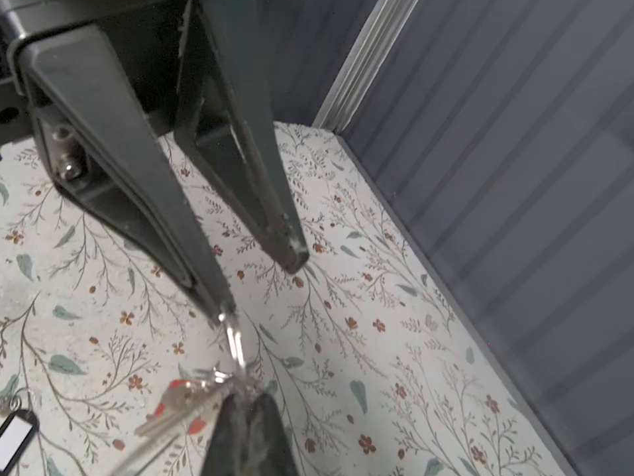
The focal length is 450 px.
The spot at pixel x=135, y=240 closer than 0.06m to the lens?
Nope
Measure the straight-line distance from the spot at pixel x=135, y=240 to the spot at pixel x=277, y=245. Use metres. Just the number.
0.044
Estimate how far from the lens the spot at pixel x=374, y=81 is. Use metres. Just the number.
0.843
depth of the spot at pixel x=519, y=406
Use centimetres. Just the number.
59.9
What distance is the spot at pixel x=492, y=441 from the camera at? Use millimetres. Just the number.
541
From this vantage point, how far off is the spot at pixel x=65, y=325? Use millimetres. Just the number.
374
